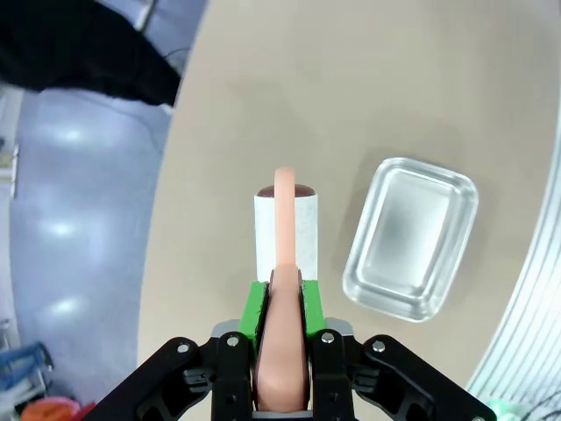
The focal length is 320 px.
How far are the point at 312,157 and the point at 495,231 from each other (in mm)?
276

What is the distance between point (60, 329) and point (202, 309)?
8.037ft

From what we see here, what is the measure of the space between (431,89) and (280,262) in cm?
35.2

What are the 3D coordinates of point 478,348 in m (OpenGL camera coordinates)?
(0.290, -0.195, -0.373)

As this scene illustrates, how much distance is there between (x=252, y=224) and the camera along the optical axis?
18.66 inches

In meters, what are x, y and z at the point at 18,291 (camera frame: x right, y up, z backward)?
(-2.574, -0.753, -2.324)

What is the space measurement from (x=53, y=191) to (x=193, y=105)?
2.084 m

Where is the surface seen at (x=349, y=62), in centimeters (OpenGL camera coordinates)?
(9.9, 21.5, -40.8)

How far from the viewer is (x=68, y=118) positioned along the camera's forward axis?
5.942 feet

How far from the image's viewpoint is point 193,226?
1.676 ft

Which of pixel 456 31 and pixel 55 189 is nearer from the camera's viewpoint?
pixel 456 31

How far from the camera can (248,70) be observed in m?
0.459

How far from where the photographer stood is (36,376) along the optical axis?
2.395 metres

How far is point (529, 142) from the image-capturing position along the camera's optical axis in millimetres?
331

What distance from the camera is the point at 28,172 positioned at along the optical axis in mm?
2051

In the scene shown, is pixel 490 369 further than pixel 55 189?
No

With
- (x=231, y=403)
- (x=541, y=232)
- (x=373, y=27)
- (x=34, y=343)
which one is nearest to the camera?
(x=231, y=403)

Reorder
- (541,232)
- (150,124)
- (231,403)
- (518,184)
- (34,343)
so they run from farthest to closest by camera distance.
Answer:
(34,343) > (150,124) > (541,232) > (518,184) > (231,403)

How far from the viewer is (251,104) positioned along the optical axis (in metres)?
0.461

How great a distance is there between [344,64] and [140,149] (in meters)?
1.461

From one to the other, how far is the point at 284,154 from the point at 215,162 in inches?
4.51

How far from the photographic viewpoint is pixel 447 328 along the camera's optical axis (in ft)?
1.276

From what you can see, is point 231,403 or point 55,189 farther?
point 55,189
